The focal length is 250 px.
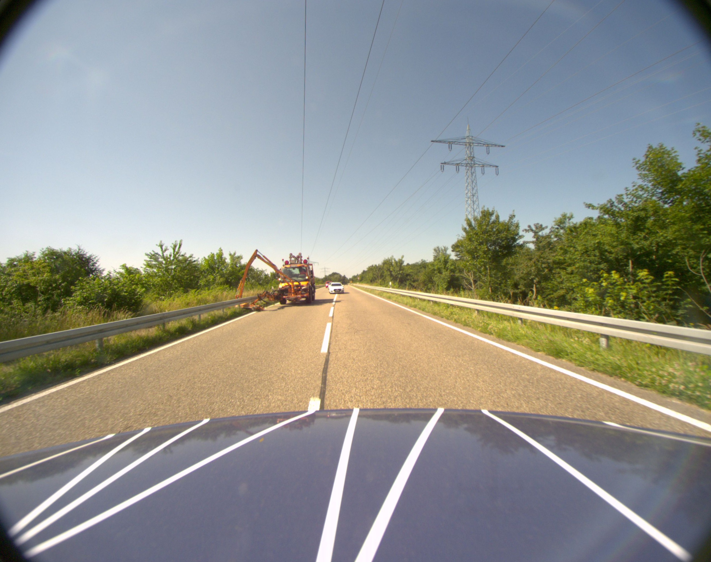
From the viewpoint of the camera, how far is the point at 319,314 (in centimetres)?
1282

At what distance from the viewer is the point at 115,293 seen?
10357 millimetres

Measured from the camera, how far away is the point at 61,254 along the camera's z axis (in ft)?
53.8

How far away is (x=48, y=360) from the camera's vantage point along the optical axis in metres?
4.49

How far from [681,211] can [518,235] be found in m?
13.3

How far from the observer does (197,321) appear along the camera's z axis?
30.8ft

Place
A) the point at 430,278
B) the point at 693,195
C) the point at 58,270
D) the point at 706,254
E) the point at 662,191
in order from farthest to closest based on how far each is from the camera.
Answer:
the point at 430,278, the point at 58,270, the point at 662,191, the point at 706,254, the point at 693,195

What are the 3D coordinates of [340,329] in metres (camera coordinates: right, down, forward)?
(-0.59, 1.59, 8.67)

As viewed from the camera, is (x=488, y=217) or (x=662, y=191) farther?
(x=488, y=217)

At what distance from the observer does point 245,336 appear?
798cm

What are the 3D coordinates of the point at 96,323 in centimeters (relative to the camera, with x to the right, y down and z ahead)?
(-984, 149, 944)

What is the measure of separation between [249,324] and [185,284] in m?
14.4

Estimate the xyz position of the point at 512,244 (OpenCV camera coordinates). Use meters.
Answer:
(12.56, -3.17, 20.20)

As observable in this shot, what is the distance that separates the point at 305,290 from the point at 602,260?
48.5ft

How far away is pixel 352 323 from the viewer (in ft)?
31.7

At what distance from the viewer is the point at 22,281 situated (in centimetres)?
1277

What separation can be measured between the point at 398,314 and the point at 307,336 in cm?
516

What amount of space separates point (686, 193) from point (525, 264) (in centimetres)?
661

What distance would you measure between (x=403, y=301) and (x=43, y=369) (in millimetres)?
14080

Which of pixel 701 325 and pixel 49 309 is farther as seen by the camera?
pixel 49 309

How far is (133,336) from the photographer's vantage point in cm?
631

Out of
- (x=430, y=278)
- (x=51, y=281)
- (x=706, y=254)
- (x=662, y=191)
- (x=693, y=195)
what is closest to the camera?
(x=693, y=195)

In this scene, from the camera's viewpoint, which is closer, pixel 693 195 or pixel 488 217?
pixel 693 195
